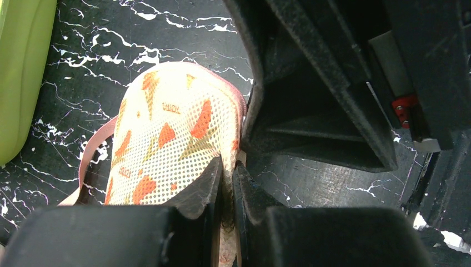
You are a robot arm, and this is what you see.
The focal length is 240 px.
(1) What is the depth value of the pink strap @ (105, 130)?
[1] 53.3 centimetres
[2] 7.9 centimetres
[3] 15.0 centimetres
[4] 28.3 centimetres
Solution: [4]
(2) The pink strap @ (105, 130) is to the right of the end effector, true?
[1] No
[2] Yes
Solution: [1]
